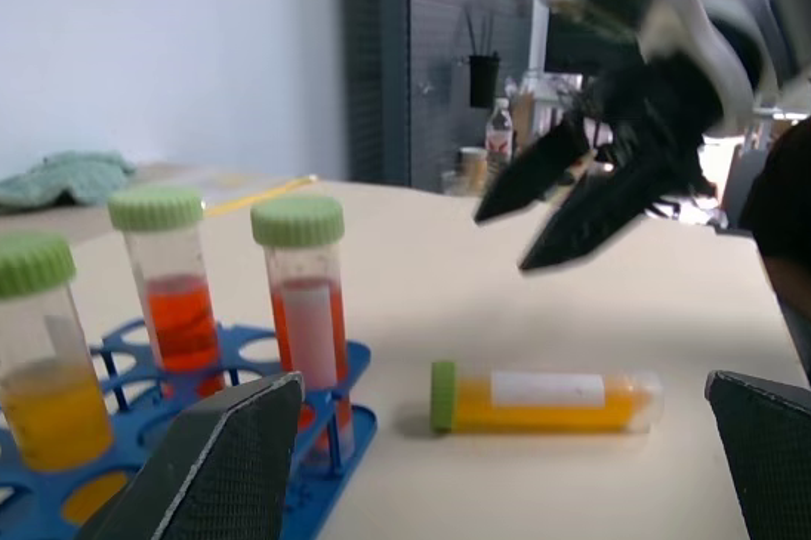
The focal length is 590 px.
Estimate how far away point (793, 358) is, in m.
0.378
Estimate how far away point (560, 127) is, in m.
0.311
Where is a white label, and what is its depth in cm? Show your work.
Position in the image: (512, 389)
Opposite edges: (491, 388), (604, 390)
Size in the image = sqrt((604 - 491)^2 + (390 - 388)^2) = 113 px
Real size ≈ 5.6 cm
Distance from the camera = focal length * real size / size in the image = 590 * 5.6 / 113 = 29.2 cm
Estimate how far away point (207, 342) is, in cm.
25.6
